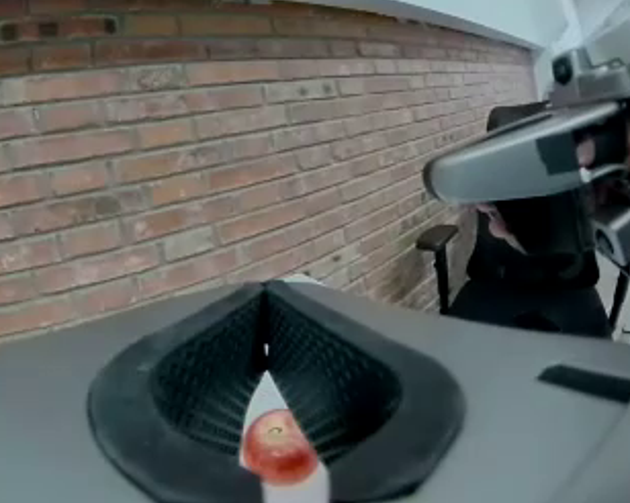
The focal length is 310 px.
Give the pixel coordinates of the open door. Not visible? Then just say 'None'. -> None
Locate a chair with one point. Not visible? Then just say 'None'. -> (536, 281)
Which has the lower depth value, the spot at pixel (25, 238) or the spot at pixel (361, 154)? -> spot at pixel (25, 238)
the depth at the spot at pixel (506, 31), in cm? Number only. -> 124.9
